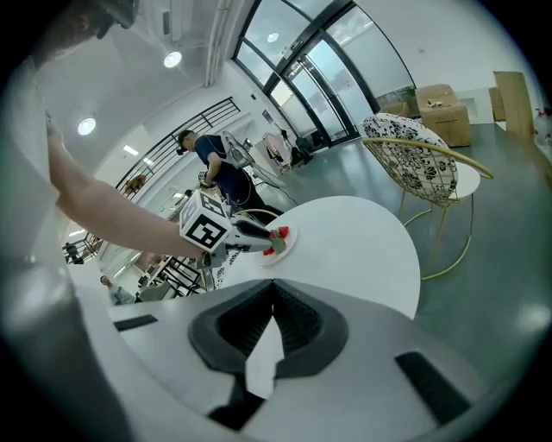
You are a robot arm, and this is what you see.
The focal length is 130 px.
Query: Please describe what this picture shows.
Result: A wide-angle view from a gripper shows a round table with a plate holding red items, an arm beside a device bearing a black-and-white marker, and a patterned chair, with people and glass doors in the background.
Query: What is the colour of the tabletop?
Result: White
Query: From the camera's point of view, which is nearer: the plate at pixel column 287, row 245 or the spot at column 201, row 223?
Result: The spot at column 201, row 223 sits closer.
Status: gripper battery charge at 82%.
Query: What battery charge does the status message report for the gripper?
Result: The gripper battery charge is reported as 82%.
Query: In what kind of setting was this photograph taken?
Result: A bright indoor room
